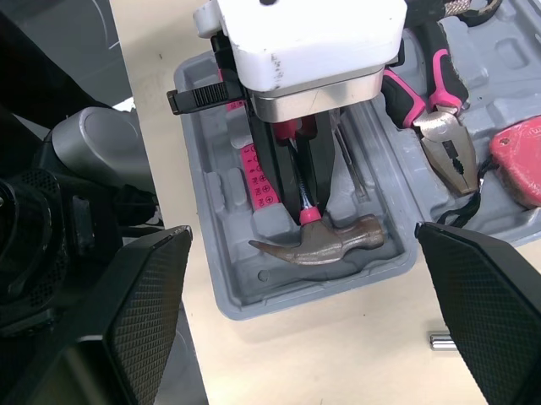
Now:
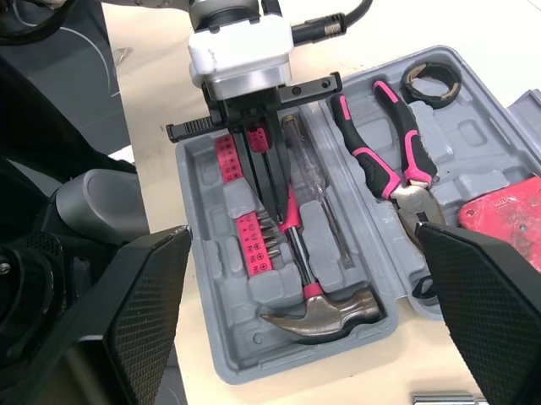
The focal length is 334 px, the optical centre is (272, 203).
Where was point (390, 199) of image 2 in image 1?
[412, 127]
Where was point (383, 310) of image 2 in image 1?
[400, 246]
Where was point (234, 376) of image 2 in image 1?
[237, 312]
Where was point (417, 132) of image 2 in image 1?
[447, 52]
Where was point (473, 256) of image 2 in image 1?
on the gripper
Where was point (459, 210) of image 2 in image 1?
[491, 140]
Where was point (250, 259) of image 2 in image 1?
[255, 191]
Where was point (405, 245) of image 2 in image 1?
[427, 176]
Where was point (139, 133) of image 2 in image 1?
[137, 64]
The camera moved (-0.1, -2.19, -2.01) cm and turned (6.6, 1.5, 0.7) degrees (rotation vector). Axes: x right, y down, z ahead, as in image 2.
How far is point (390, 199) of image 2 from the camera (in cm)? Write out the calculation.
Match in image 1: (412, 127)
Lens distortion: small
Without the rotation = (412, 127) rotated by (-6.6, -1.5, -0.7) degrees = (399, 166)
Parallax in y = 166 - 199 = -33 px
Pixels from centre = 166 - 203 = -37 px
Depth = (focal length * move down - pixels from centre * move ahead) / parallax = (334 * (-2.19) - (-37) * (-2.01)) / (-33) = (-731.46 - 74.37) / (-33) = -805.83 / (-33) = 24.4 cm
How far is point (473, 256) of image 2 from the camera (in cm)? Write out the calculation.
Match in image 1: it moves with the camera, so can't triangulate
Estimated depth ~ 7.3 cm
